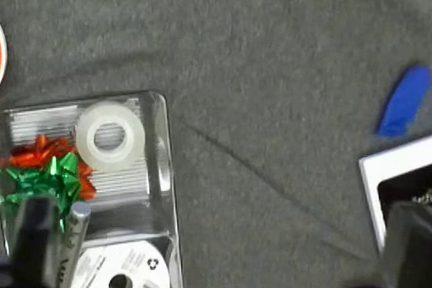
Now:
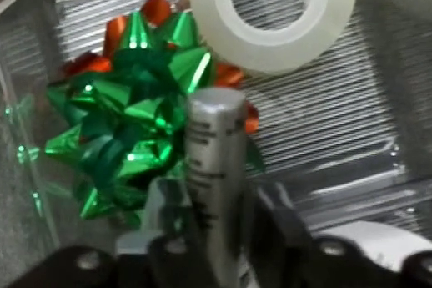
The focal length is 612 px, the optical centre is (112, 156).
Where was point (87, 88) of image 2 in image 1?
[19, 177]
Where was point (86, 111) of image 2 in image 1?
[17, 186]
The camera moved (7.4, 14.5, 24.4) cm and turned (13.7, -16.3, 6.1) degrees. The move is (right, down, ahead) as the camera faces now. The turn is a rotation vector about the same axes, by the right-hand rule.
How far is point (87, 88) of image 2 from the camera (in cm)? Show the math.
Match in image 1: (19, 177)
Lens distortion: small
With the camera's turn undone = (19, 177) rotated by (-13.7, 16.3, -6.1) degrees = (206, 329)
Shift in y = 329 − 88 = 241 px
Pixels from centre = 329 − 156 = 173 px
Depth = (focal length × move down − pixels from centre × move ahead) / shift = (612 × 14.5 − 173 × 24.4) / 241 = (8874 − 4221.2) / 241 = 4652.8 / 241 = 19.3 cm
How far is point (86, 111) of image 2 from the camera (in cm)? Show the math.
Match in image 1: (17, 186)
Lens distortion: small
With the camera's turn undone = (17, 186) rotated by (-13.7, 16.3, -6.1) degrees = (205, 339)
Shift in y = 339 − 111 = 228 px
Pixels from centre = 339 − 156 = 183 px
Depth = (focal length × move down − pixels from centre × move ahead) / shift = (612 × 14.5 − 183 × 24.4) / 228 = (8874 − 4465.2) / 228 = 4408.8 / 228 = 19.3 cm
